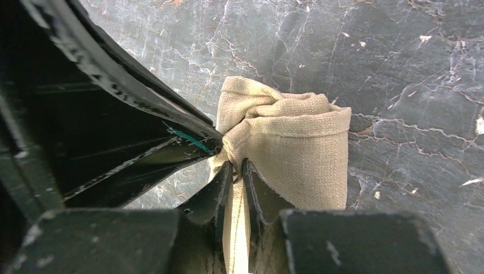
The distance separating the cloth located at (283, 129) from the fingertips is 39 mm.
